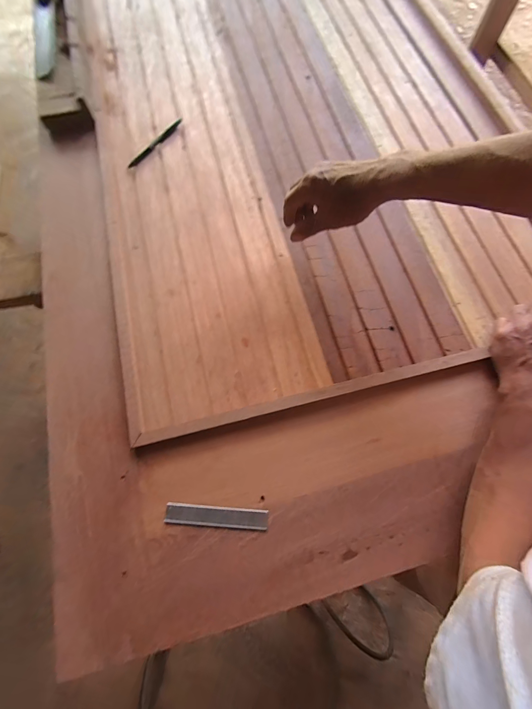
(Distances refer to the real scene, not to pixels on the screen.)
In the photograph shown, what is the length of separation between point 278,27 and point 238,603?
3.496ft

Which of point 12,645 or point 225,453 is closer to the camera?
point 225,453

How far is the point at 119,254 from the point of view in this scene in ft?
1.506

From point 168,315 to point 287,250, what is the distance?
8.40 inches

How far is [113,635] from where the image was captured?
0.312 m

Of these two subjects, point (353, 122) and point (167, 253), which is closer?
point (167, 253)

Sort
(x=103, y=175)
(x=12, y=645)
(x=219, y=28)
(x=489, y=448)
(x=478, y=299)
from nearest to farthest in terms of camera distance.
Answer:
(x=489, y=448) < (x=478, y=299) < (x=103, y=175) < (x=219, y=28) < (x=12, y=645)

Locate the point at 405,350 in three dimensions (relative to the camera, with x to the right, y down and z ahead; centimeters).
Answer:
(20.1, -0.5, 42.2)

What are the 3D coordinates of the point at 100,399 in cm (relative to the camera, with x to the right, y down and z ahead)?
(-22.1, 5.9, 39.2)

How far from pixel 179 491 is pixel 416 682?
4.140 feet

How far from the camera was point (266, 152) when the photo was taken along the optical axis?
0.542 m

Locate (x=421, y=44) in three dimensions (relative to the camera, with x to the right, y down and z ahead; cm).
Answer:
(33.8, -67.4, 63.8)

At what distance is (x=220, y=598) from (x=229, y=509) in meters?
0.089

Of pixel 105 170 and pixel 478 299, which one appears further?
pixel 105 170

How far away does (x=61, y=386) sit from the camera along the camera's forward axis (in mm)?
391

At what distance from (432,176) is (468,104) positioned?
0.445 metres

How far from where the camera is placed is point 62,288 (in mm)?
451

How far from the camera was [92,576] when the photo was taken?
0.332m

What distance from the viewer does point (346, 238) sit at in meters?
0.481

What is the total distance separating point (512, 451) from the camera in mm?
326

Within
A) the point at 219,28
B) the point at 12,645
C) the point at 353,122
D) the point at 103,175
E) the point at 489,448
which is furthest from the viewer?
the point at 12,645

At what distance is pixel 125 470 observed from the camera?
36.3 centimetres

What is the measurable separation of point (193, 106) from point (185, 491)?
2.252 ft
